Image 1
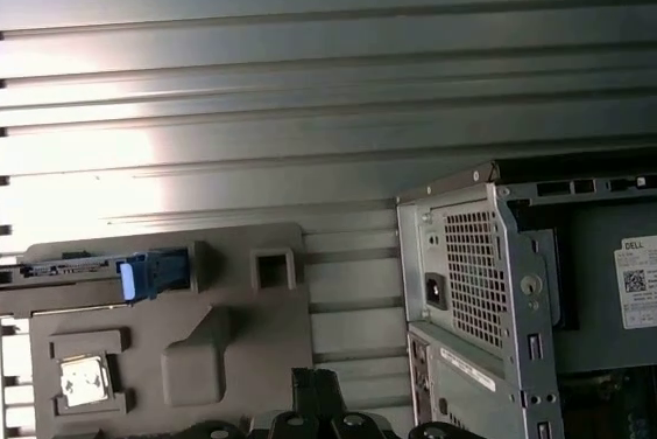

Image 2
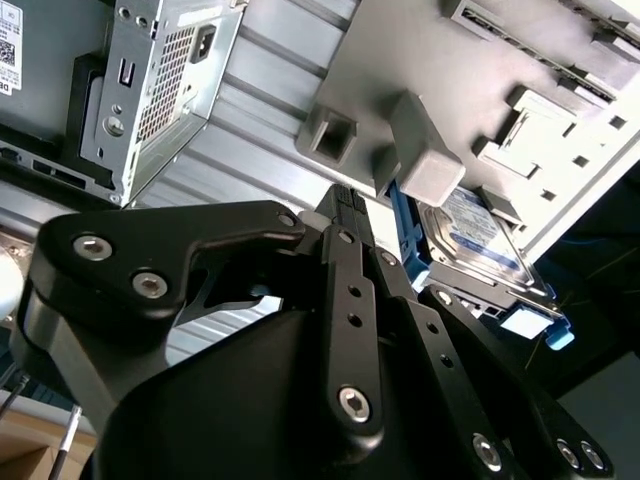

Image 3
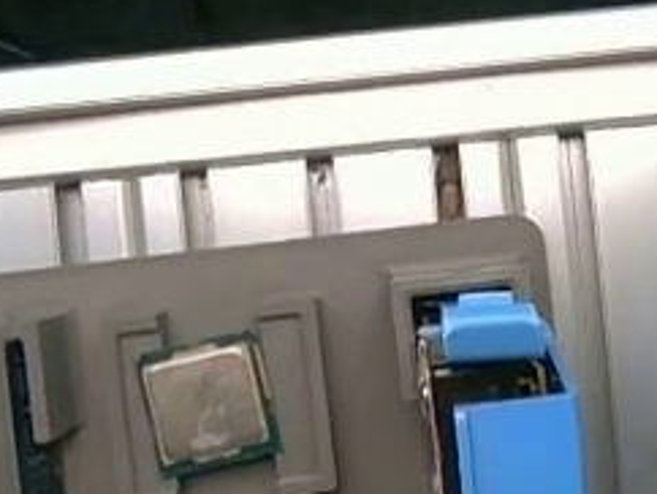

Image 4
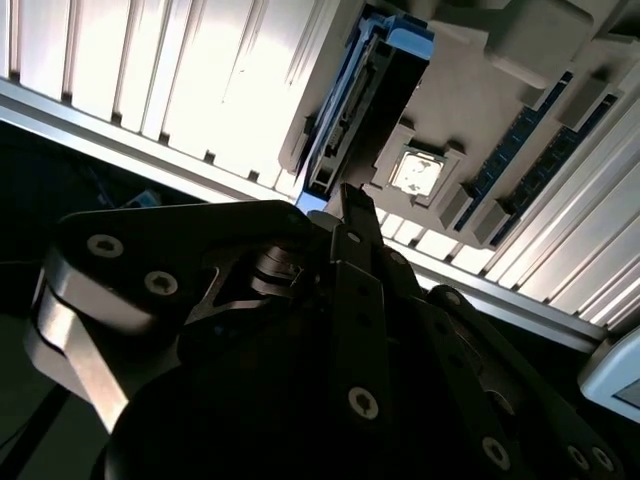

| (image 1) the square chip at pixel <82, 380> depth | 343 millimeters |
